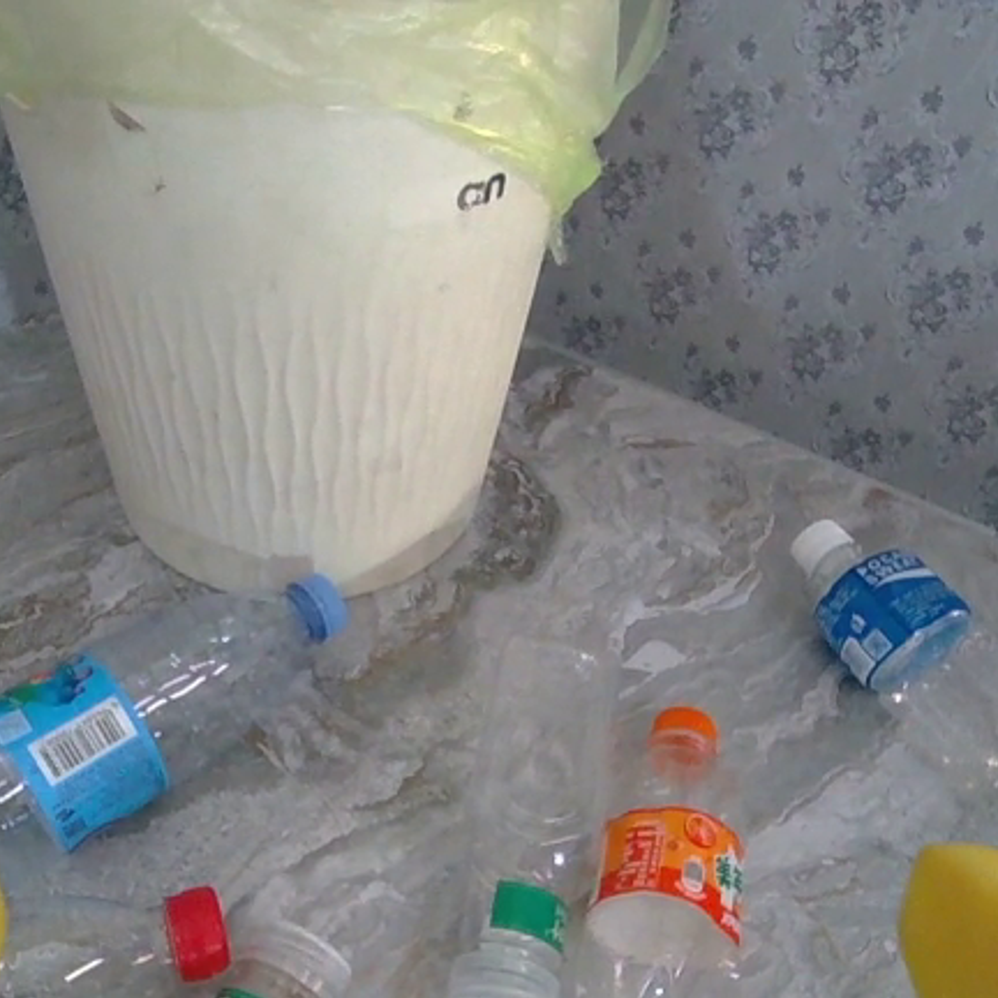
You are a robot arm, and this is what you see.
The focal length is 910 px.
With the photo rotated by one half turn, is the blue label @ (77, 751) to the left or right of the orange-label bottle @ (668, 853)?
Answer: right
A pointer held at the orange-label bottle @ (668, 853) should indicate the blue label @ (77, 751). Which way in the image does it aim horizontally, right or left?
Answer: left
Suppose the planner flips the frame vertically. Which side, right or left, holds the red-capped bottle @ (197, 936)?
Answer: left
Swiping the red-capped bottle @ (197, 936) away from the gripper: left or right, from the camera's view?
Answer: left
